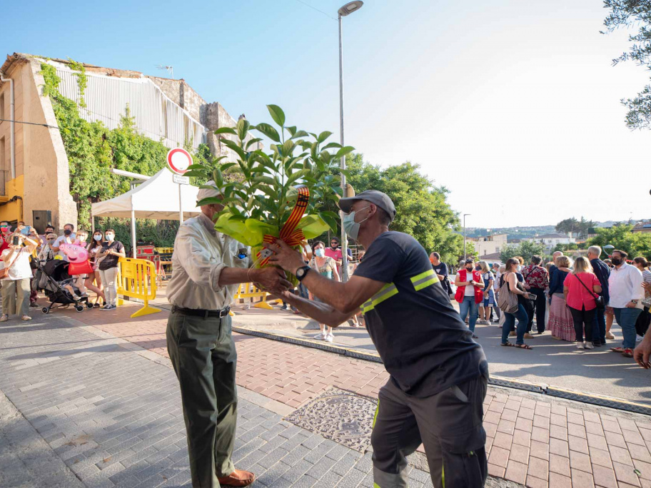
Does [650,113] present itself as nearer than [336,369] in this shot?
No

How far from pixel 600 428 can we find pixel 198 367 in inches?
149

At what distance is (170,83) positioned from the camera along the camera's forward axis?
72.9ft

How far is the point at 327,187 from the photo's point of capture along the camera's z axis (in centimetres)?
214

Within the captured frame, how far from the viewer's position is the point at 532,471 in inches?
113

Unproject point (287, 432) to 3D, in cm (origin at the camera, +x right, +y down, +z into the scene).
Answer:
(-36, 176, 343)

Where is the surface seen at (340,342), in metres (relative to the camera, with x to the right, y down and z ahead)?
(0.30, 1.94, 7.29)

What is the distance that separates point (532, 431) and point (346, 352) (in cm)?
279

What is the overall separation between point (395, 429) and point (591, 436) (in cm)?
253

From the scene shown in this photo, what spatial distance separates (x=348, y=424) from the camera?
11.7ft

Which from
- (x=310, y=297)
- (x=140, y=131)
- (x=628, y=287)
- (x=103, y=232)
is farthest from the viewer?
(x=140, y=131)

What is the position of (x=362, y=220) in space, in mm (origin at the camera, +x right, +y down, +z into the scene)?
(225, -145, 2225)

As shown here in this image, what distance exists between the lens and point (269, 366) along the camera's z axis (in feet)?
17.2

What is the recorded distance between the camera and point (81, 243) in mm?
9450

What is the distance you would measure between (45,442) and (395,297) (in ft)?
11.3

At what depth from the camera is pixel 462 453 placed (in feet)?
5.90

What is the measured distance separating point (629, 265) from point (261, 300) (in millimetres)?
8500

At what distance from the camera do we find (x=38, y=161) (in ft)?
54.7

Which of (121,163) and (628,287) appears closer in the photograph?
(628,287)

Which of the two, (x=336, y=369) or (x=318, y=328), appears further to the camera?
(x=318, y=328)

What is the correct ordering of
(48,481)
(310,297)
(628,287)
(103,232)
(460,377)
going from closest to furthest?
(460,377)
(48,481)
(628,287)
(310,297)
(103,232)

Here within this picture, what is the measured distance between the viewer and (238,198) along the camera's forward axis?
6.71 ft

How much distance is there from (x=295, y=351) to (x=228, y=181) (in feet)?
14.6
